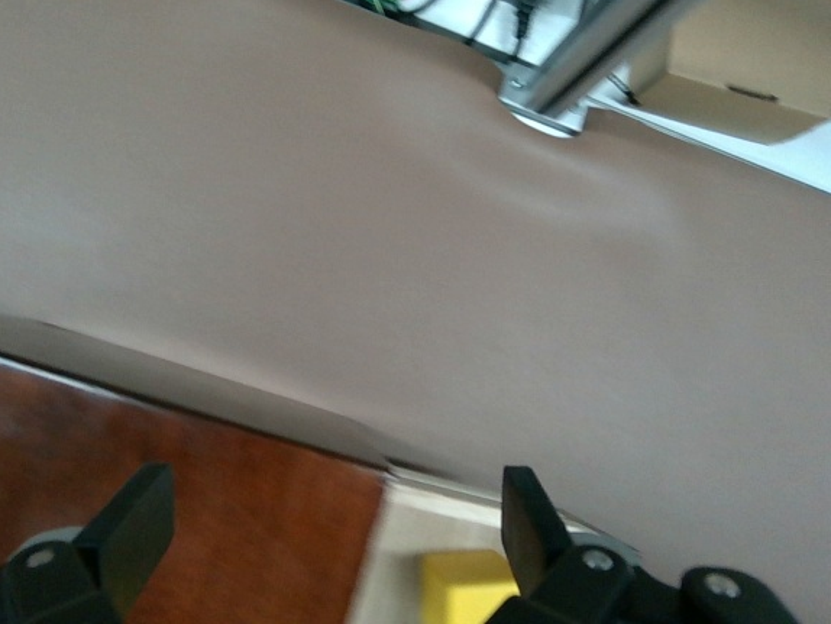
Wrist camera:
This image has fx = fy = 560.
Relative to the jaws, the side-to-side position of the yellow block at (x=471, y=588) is 8.0 centimetres to the right.
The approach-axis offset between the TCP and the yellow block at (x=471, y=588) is 21.8 centimetres.
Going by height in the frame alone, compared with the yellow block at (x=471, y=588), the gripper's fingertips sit higher.
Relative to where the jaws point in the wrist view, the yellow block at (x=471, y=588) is 17.5 centimetres down.
